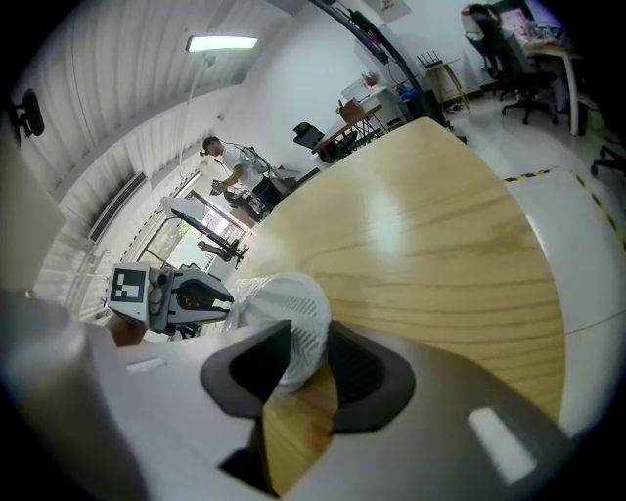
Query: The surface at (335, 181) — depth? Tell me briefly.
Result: Relative to the camera, the surface at (335, 181) sits at a depth of 32.9 centimetres.
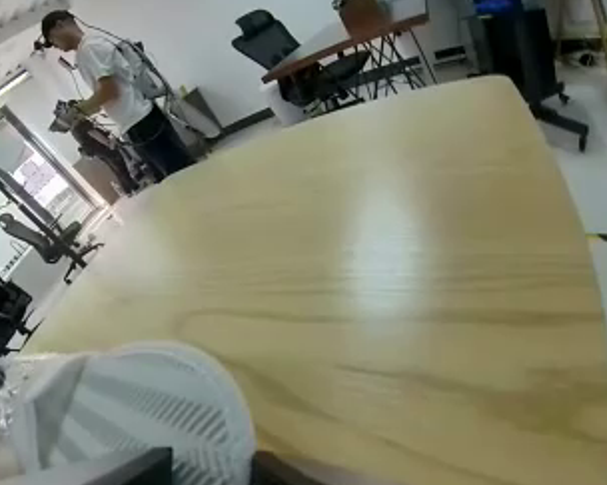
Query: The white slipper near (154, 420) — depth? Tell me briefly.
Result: Relative to the camera, the white slipper near (154, 420) sits at a depth of 9.9 centimetres.
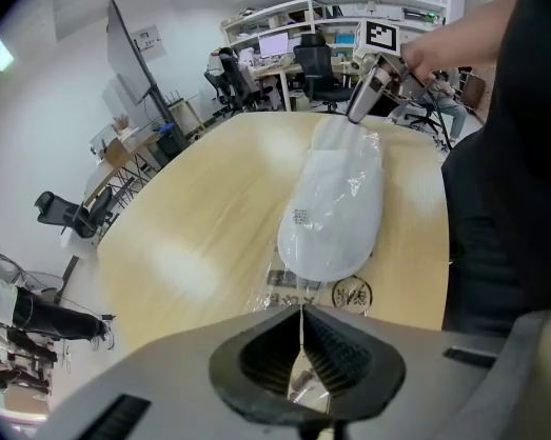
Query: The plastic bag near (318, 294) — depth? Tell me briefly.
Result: Relative to the camera, the plastic bag near (318, 294) sits at a depth of 13.4 centimetres.
